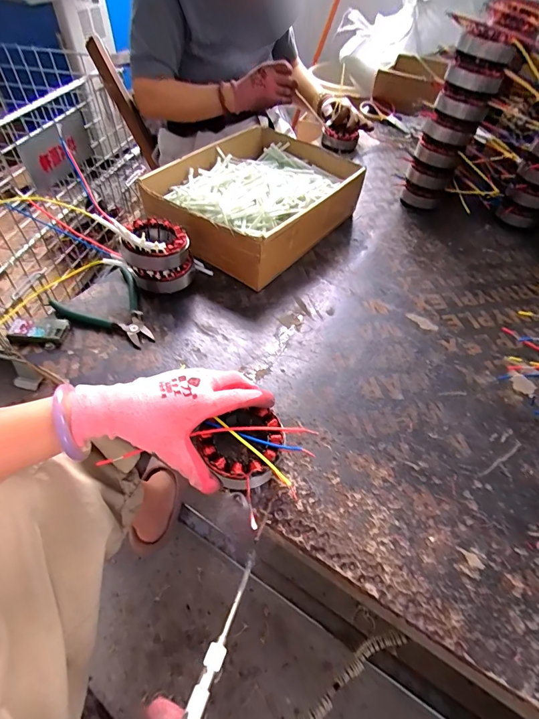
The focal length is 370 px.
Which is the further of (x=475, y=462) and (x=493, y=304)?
(x=493, y=304)

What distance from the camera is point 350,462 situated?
400 mm

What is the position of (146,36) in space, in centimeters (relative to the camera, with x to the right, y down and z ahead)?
(-25.4, -66.9, 77.4)

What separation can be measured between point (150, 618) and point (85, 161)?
1.26 metres

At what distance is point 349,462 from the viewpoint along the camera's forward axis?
39.9 cm

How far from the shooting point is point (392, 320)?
0.54 metres

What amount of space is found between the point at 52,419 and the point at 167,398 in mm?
95

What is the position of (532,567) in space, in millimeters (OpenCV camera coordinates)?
(242, 191, 344)

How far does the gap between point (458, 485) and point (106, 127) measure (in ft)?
4.33

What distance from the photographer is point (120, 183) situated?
1.23 metres

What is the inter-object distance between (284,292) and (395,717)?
0.74 metres

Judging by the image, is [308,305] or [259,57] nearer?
[308,305]

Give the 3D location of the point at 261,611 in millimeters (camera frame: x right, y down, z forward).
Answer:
(-16, 511, 759)

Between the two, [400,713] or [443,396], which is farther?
[400,713]

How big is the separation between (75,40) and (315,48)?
95.8 cm

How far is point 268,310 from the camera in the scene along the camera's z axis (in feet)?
1.75

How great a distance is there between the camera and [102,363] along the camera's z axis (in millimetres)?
463

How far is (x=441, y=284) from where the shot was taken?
0.60 meters

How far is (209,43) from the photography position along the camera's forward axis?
81.9 centimetres

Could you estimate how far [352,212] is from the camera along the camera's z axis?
70.9cm

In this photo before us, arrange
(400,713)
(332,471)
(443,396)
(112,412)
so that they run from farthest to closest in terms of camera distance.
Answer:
(400,713), (443,396), (332,471), (112,412)

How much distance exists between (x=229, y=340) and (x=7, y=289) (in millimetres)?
715

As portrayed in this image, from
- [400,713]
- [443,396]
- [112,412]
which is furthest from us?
[400,713]
